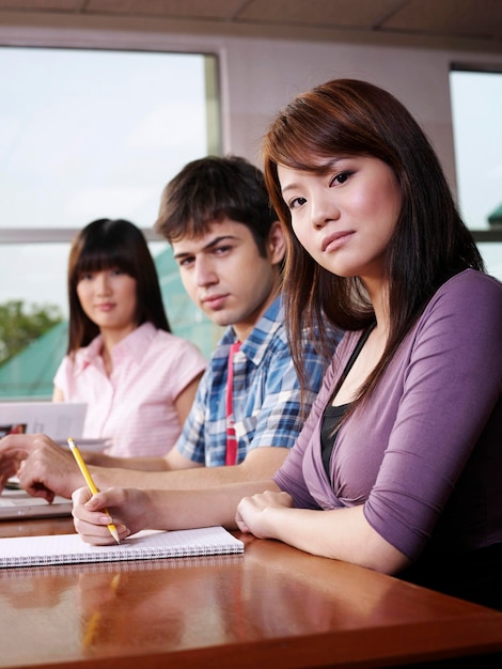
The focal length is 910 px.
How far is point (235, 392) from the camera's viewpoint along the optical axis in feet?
6.51

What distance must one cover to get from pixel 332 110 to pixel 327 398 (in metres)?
0.43

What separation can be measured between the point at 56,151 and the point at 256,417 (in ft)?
9.15

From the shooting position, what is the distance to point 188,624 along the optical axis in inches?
26.5

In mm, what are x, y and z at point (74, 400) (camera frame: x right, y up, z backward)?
(-577, -215, -2959)

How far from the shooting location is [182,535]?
1.17 metres

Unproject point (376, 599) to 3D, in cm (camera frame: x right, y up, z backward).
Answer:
(10, -21, -73)

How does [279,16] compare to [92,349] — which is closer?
[92,349]

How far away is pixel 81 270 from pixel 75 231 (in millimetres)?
1302

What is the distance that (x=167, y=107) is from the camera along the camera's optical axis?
173 inches

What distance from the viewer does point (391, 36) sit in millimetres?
4637

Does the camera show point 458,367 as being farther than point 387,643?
Yes

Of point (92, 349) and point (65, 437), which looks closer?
point (65, 437)

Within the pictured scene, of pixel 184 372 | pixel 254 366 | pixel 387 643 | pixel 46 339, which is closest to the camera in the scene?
pixel 387 643

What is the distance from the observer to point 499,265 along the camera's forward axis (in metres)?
4.70

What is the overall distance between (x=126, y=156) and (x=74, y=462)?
302cm

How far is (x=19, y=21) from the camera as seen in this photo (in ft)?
13.6

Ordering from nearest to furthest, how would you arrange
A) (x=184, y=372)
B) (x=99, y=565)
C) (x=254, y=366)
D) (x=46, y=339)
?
(x=99, y=565), (x=254, y=366), (x=184, y=372), (x=46, y=339)

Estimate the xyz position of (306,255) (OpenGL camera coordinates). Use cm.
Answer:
(9, 13, -148)

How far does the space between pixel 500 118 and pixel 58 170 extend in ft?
7.70

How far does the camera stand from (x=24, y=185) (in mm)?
4203

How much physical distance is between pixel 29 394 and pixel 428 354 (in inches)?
133

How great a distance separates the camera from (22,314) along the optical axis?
13.6ft
